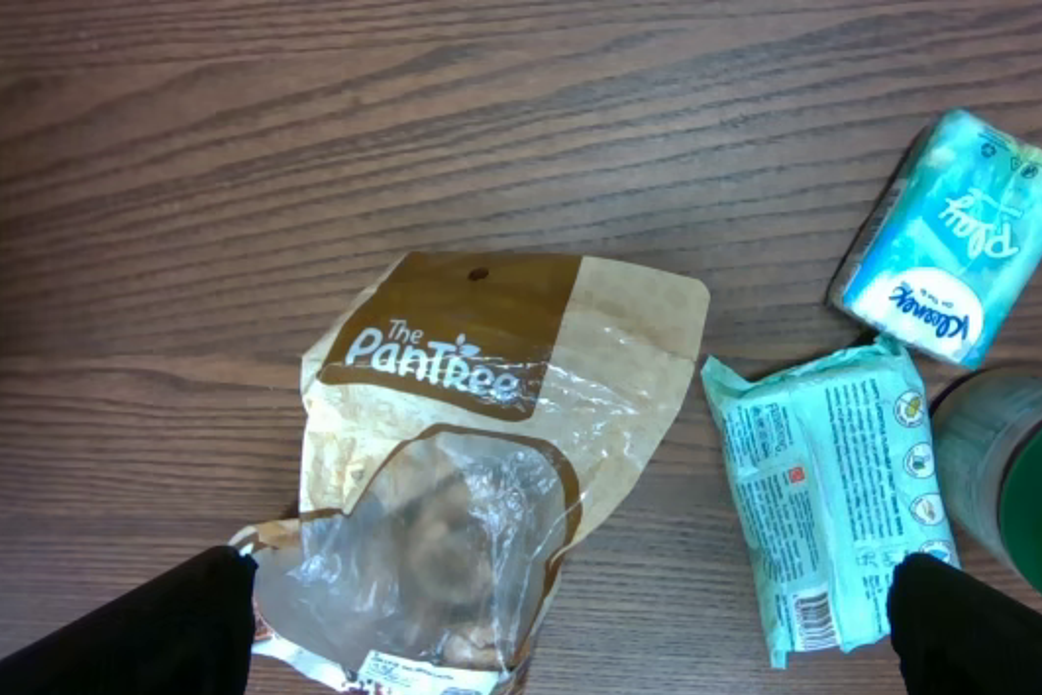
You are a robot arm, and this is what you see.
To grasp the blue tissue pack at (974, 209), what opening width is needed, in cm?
5.4
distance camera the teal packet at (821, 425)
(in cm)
22.0
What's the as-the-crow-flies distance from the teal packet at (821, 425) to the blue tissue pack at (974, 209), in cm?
8.7
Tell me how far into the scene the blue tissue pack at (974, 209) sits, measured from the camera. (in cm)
20.9
